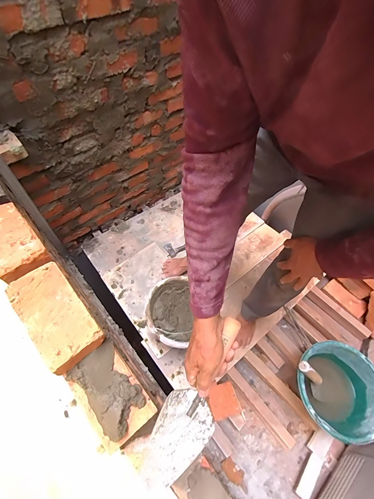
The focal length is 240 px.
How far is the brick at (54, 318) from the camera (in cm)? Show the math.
Opposite edges: (23, 276), (81, 360)
Actual span ≈ 19.3 cm
Apparent span = √((81 − 23)² + (360 − 276)²) = 102 px
Distance = focal length × actual span / apparent span = 240 × 19.3 / 102 = 45.4 cm
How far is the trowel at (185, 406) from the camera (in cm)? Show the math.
Opposite edges: (237, 320), (153, 489)
Actual span ≈ 32.3 cm
Apparent span = √((237 − 153)² + (489 − 320)²) = 189 px
Distance = focal length × actual span / apparent span = 240 × 32.3 / 189 = 41.0 cm
